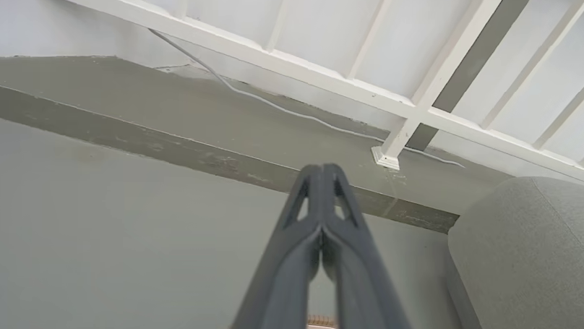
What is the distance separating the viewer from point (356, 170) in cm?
87.7

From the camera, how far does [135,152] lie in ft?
2.462

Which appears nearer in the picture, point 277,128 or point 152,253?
point 152,253

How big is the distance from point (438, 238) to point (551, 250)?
39.1cm

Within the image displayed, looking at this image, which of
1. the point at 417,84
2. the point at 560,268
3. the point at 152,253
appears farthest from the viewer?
the point at 417,84

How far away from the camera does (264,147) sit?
81.2 centimetres

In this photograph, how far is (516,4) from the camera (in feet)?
2.851

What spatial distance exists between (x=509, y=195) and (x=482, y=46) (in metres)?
0.512

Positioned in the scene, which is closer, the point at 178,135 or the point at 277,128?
the point at 178,135

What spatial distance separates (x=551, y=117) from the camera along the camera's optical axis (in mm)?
1051

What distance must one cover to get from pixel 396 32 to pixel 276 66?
0.421m

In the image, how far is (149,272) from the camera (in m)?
0.576

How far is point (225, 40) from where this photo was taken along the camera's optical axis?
0.741 metres

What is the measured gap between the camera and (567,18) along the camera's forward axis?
734mm

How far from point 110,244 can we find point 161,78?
0.450 m

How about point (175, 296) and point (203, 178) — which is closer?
point (175, 296)

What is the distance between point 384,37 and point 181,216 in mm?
727

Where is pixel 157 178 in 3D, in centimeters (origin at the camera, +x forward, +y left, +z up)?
(72.8, 27.1, -2.9)

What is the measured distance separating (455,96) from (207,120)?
2.372ft

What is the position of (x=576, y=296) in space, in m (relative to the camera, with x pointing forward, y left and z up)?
(0.458, -0.387, -0.181)

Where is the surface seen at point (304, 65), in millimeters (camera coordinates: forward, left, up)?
(778, -28, 220)

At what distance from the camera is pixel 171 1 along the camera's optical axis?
87.7 centimetres

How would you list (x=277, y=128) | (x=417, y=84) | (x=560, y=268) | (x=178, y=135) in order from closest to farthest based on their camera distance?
(x=560, y=268)
(x=178, y=135)
(x=277, y=128)
(x=417, y=84)
